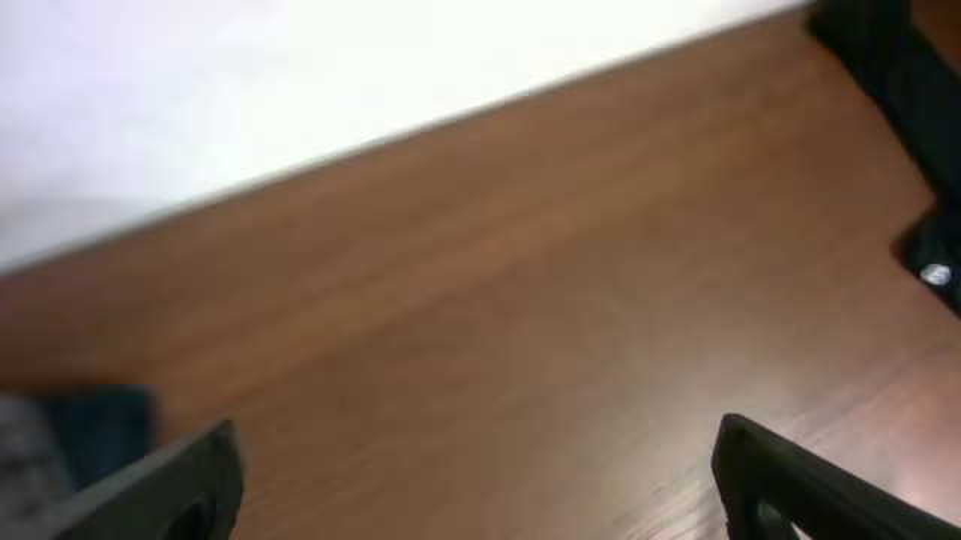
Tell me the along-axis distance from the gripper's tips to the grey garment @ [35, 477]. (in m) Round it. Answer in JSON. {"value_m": 0.12}
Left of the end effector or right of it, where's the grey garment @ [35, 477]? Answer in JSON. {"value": "left"}
